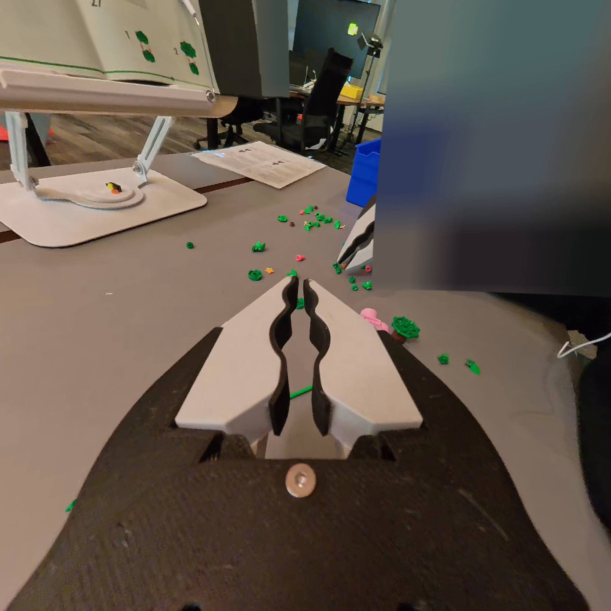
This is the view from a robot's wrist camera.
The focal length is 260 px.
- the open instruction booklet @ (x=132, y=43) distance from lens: 23.6 centimetres
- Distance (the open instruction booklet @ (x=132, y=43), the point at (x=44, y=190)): 21.1 centimetres
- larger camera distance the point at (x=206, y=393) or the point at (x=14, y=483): the point at (x=14, y=483)
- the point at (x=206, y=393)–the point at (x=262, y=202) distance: 44.1 centimetres
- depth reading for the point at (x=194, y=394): 7.1 centimetres
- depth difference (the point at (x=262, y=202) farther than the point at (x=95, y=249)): 17.9 centimetres
